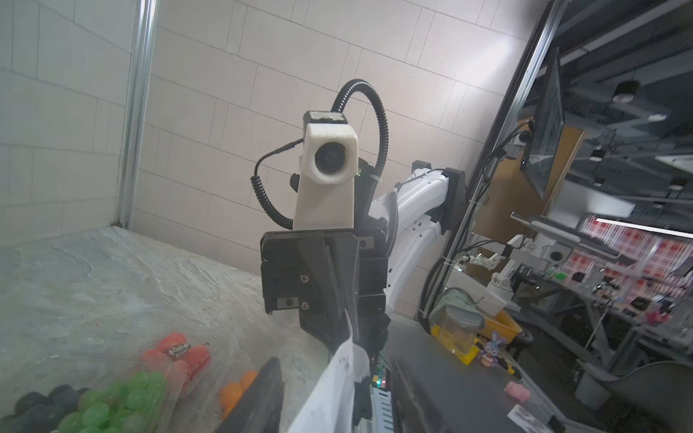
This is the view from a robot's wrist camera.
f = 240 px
Operator: What's the depth to pixel (x=183, y=69)? Answer in m. Roughly is fine. Tell me briefly.
Robot: Somewhere near 0.66 meters.
Operator: What's the depth to pixel (x=435, y=396)? Answer in m. Roughly is fine. Tell me briefly.
Robot: 0.49 meters or so.
Operator: Measured from the camera, is pixel (x=82, y=20) farther than pixel (x=397, y=412)? (Y/N)
Robot: Y.
Operator: How far does pixel (x=182, y=296) lie from the point of view of this shot? Answer in m. Roughly is fine. Tell me briefly.
Robot: 0.52 meters from the camera.
Operator: Check: pixel (x=87, y=167) nearer than 0.4 meters to camera? (Y/N)
Robot: N.
Operator: Please report the distance between the lens and pixel (x=103, y=21). Answer in m. Roughly is fine. Tell me briefly.
Robot: Somewhere near 0.55 meters.
